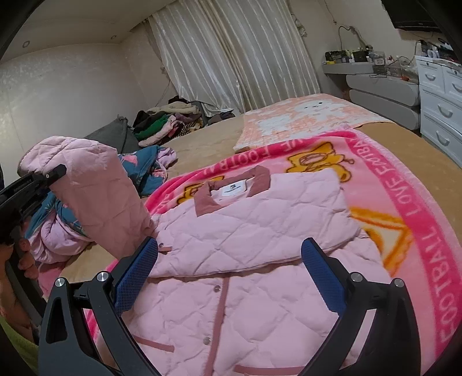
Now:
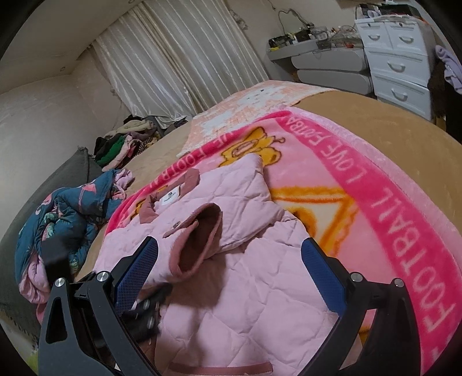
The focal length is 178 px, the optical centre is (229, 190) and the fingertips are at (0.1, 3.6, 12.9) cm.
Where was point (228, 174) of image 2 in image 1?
[312, 183]
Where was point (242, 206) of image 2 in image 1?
[329, 218]
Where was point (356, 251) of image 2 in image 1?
[409, 272]
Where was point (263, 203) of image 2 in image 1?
[348, 219]
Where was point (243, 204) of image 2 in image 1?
[330, 216]
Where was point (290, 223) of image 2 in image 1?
[367, 241]
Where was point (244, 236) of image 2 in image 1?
[331, 245]
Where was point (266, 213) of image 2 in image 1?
[350, 229]
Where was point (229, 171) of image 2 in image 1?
[312, 180]
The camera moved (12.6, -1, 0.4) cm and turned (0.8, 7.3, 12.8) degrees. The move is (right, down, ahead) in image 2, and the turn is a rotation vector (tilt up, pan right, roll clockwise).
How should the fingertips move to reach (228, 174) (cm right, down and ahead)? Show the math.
In image 1: (312, 183)
Lens distortion: too large to triangulate
Depth: about 36.6 cm
Right of the camera: about -0.4 cm
Down from the camera: about -3.2 cm
Offset = (right, down, depth) - fingertips = (-0.4, -3.2, 36.6) - (0.1, 3.6, 12.9) = (-0.5, -6.8, 23.7) cm
Between the fingers? no
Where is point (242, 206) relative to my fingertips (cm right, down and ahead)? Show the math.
In image 1: (329, 218)
Lens distortion: too large to triangulate
Depth: about 28.8 cm
Right of the camera = (x - centre x) * depth / focal length = (242 - 229) * 28.8 / 178 = 2.1 cm
Down from the camera = (y - centre y) * depth / focal length = (206 - 190) * 28.8 / 178 = 2.6 cm
Offset = (right, down, depth) - fingertips = (2.1, 2.6, 28.8) - (0.1, 3.6, 12.9) = (2.0, -1.0, 15.9) cm
Between the fingers? no
